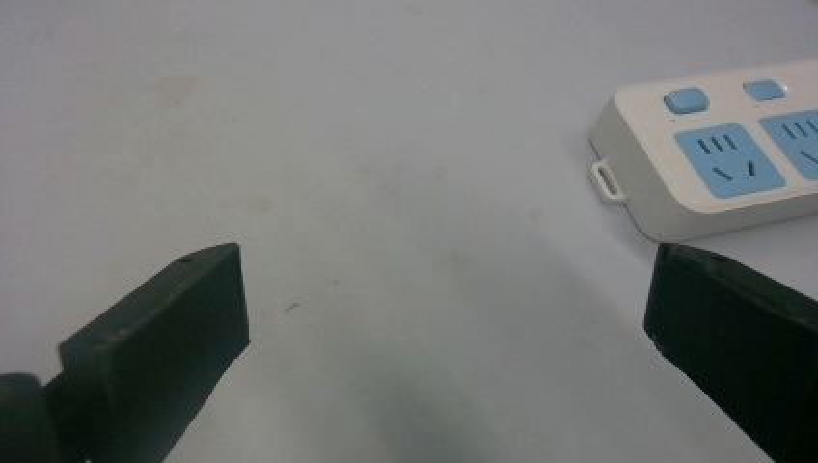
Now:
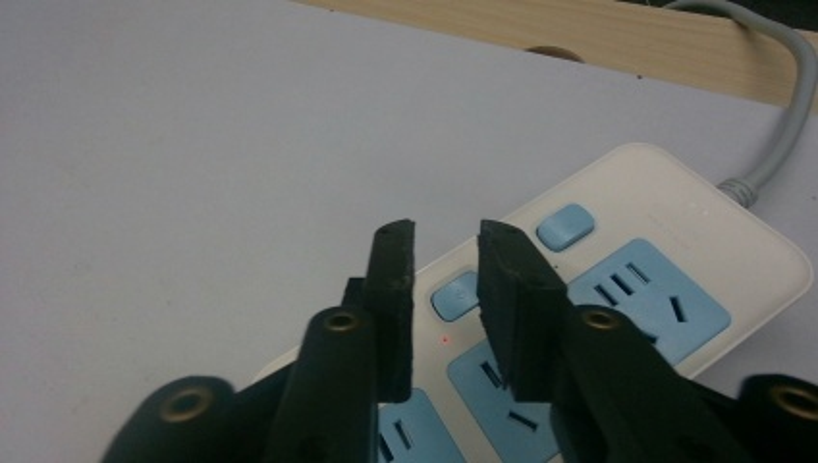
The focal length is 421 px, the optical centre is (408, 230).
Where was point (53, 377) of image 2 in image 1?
[401, 68]
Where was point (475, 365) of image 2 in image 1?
[776, 125]
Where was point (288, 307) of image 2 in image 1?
[586, 84]
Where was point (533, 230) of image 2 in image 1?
[817, 72]
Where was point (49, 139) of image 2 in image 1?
out of view
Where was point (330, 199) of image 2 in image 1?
[615, 31]
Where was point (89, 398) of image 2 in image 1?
[434, 88]
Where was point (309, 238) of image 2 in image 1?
[599, 49]
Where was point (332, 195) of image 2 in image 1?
[616, 29]
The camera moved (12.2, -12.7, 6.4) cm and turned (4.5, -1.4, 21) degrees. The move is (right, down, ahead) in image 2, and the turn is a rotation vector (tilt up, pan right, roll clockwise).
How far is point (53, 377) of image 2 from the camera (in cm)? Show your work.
Match in image 1: (401, 68)
Lens distortion: small
Corrected for the turn = (401, 68) rotated by (-4.5, 1.4, -21) degrees = (361, 115)
Shift in x = 361 − 53 = 308 px
Pixels from centre = 361 − 408 = -47 px
Depth = (focal length × move right − pixels from centre × move ahead) ÷ shift = (421 × 12.2 − (-47) × 6.4) ÷ 308 = (5136.2 − (-300.8)) ÷ 308 = 5437 ÷ 308 = 17.7 cm
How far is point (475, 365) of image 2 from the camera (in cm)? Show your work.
Match in image 1: (776, 125)
Lens distortion: small
Corrected for the turn = (776, 125) rotated by (-4.5, 1.4, -21) degrees = (727, 32)
Shift in y = 32 − 365 = -333 px
Pixels from centre = 32 − 230 = -198 px
Depth = (focal length × move down − pixels from centre × move ahead) ÷ shift = (421 × (-12.7) − (-198) × 6.4) ÷ (-333) = (-5346.7 − (-1267.2)) ÷ (-333) = -4079.5 ÷ (-333) = 12.3 cm
